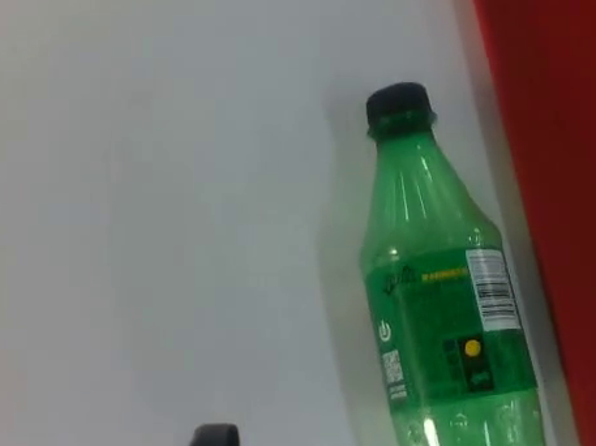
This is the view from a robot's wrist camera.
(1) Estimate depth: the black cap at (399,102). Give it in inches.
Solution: 14.3
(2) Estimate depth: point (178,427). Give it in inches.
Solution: 13.6
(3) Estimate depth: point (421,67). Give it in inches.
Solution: 16.5
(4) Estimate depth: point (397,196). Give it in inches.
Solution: 13.7
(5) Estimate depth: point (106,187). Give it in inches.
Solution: 14.9
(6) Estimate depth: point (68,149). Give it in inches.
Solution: 15.1
